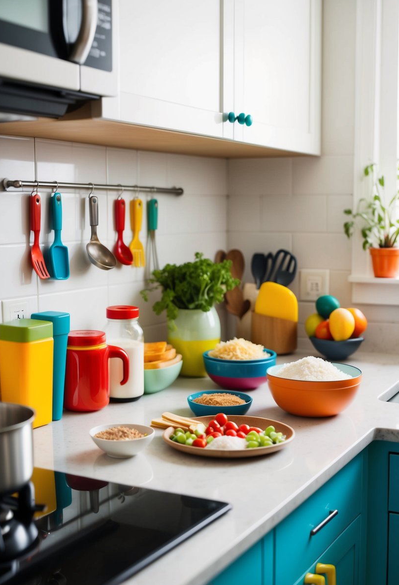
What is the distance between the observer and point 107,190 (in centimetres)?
192

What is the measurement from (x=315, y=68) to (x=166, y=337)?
1.04m

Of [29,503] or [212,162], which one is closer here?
[29,503]

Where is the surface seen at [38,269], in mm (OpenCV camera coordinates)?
(-391, -57, 1663)

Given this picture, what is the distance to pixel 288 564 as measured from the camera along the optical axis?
1230 millimetres

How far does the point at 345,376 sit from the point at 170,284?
0.62m

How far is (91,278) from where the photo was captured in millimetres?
1881

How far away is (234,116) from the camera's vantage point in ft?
5.76

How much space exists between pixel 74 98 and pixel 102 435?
0.65 m

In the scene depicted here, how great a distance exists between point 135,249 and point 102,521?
107cm

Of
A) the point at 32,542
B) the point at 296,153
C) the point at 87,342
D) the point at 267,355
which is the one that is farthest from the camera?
the point at 296,153

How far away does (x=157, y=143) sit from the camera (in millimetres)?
1867

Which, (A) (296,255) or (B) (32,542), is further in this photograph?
(A) (296,255)

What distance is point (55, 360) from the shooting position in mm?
1578

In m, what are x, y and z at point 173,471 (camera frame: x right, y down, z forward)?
(-0.05, 0.34, 1.29)

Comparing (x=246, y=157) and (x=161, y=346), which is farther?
(x=246, y=157)

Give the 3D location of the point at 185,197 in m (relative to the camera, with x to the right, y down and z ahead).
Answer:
(-0.05, -0.32, 2.30)

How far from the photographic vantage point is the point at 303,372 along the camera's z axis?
1633 mm

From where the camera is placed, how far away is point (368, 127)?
232cm

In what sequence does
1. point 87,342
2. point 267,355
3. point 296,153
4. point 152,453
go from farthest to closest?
point 296,153, point 267,355, point 87,342, point 152,453

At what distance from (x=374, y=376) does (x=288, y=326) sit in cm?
38

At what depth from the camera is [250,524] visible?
3.48 ft

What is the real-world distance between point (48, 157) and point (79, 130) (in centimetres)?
19
